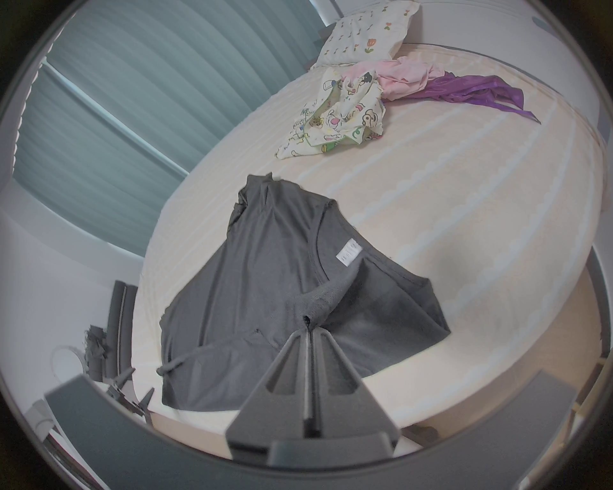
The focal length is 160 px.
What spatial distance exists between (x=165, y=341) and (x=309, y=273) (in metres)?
0.47

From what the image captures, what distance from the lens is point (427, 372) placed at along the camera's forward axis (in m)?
0.11

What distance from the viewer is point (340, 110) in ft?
0.84

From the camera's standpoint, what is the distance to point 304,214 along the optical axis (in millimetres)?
259

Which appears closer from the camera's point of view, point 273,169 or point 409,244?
point 409,244

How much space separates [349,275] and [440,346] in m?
0.12

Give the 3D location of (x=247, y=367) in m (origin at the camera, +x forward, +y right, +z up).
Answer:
(0.203, -0.087, -0.181)

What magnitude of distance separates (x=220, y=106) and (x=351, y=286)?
161.3 cm

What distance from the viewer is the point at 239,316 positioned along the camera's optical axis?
24.9 cm

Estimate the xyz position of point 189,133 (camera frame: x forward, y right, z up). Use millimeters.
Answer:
(1050, -995, 955)

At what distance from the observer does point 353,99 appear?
9.04 inches

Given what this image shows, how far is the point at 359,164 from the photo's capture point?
0.841ft

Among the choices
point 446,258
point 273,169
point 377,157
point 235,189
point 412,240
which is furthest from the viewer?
point 235,189

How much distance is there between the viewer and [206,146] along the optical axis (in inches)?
47.48

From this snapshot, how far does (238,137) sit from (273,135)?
383 millimetres

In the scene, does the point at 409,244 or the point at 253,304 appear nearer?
the point at 409,244

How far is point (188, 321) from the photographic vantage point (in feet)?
1.03

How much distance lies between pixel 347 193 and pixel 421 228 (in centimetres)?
12.0

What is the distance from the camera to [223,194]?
1.575 ft

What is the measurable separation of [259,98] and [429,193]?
1552mm

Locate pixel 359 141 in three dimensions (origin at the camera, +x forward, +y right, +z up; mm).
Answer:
(250, 92, 179)

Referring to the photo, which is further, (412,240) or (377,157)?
(377,157)

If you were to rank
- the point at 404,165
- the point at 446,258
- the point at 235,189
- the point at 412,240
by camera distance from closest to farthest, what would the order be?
the point at 446,258
the point at 412,240
the point at 404,165
the point at 235,189
